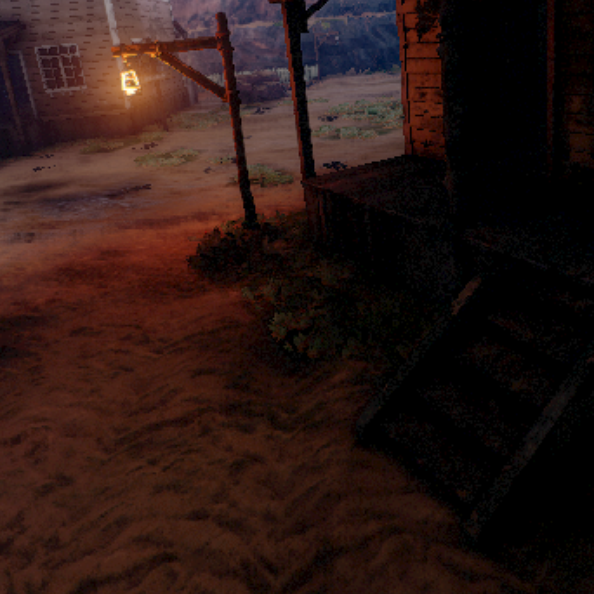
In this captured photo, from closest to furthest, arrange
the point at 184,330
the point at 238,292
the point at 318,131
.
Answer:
the point at 184,330
the point at 238,292
the point at 318,131

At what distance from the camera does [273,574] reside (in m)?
3.59

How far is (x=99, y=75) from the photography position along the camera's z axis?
61.4 ft

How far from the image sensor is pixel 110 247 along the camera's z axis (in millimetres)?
9298

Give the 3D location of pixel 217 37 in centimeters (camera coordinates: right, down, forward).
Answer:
(-115, -379, 769)

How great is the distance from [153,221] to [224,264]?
373 centimetres

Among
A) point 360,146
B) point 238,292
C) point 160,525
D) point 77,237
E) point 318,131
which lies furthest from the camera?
point 318,131

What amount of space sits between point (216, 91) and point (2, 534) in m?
6.09

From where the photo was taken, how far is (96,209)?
38.0 feet

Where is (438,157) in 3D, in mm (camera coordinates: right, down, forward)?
(2125, -2107, 7919)

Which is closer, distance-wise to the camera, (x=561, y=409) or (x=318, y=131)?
(x=561, y=409)

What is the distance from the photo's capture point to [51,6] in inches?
699

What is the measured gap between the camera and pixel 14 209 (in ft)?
40.2

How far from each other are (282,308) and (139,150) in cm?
1243

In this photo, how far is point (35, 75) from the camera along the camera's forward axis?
61.7 feet

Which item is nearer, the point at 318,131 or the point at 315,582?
the point at 315,582

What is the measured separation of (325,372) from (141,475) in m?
1.72

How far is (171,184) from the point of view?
1279cm

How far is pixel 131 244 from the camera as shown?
9.37 meters

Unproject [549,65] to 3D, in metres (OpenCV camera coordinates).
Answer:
(2.81, -2.57, 5.58)

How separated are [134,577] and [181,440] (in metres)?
1.16

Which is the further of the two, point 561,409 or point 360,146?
point 360,146

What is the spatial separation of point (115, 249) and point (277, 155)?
21.1 feet
